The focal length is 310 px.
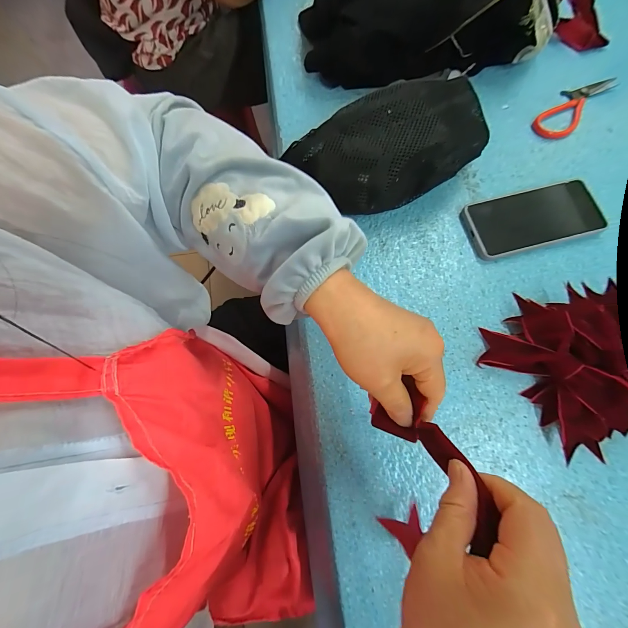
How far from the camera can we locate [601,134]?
42.8cm

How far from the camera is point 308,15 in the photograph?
1.581 ft

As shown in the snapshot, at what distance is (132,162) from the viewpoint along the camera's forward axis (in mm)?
225

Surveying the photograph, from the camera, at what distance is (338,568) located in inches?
11.44

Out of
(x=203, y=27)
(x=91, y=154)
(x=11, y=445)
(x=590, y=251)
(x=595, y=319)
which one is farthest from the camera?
(x=203, y=27)

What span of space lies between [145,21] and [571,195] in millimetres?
762

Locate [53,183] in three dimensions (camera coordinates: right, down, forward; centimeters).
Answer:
(-15.6, -7.9, 18.6)

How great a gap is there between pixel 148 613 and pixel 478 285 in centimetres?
40.6

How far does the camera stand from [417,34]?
40.0cm

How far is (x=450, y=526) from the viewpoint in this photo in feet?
0.561

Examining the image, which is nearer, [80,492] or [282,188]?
[80,492]

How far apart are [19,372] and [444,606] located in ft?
0.773

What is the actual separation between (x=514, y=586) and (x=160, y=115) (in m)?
0.359

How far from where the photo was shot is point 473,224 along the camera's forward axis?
381 millimetres

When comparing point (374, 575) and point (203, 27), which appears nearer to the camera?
point (374, 575)

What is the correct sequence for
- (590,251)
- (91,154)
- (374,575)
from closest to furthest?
(91,154) < (374,575) < (590,251)

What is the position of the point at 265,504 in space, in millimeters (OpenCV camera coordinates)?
(-58, 229, 372)

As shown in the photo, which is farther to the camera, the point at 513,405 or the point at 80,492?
the point at 513,405

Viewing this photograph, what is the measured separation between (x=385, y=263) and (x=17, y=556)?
1.224 feet

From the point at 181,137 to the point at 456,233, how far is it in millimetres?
322

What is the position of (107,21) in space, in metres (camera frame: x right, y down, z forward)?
(-0.397, -0.563, 0.596)

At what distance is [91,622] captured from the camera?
0.163 meters

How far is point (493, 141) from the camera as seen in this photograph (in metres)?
0.425
